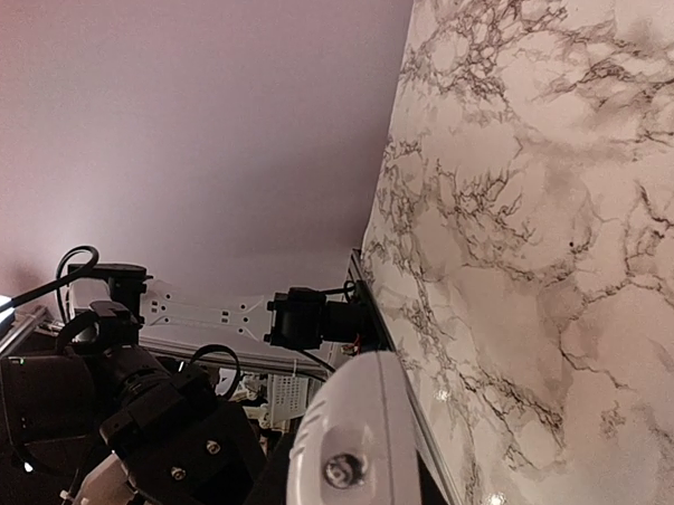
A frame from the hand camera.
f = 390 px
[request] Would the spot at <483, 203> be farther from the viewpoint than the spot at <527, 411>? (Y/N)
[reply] Y.
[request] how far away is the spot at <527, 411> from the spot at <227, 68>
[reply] 67.4 centimeters.
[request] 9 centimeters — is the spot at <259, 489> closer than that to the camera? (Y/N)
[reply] Y.
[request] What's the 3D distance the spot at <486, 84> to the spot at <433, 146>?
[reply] 12.5 centimeters.
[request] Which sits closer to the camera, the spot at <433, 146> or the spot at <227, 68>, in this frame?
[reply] The spot at <433, 146>.
